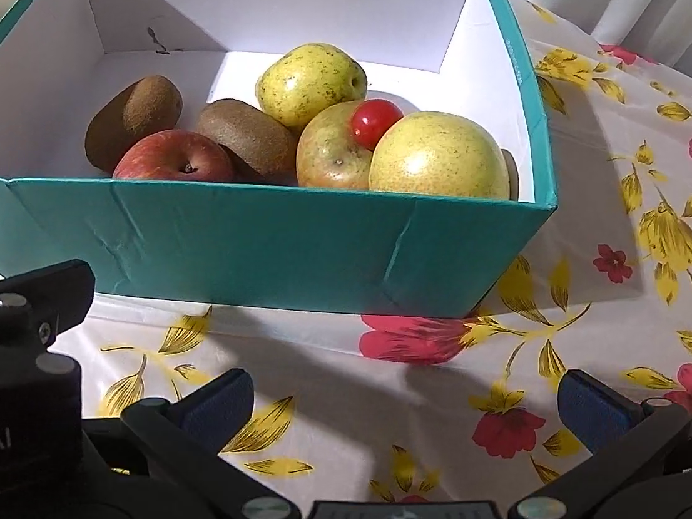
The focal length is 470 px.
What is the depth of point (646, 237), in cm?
31.5
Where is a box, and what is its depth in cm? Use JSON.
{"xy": [201, 8], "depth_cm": 27.6}
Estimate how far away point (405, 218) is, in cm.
16.1
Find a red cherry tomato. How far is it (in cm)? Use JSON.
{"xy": [375, 116], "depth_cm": 21.1}
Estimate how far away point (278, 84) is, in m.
0.25
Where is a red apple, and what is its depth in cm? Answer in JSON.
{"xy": [166, 155], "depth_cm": 20.2}
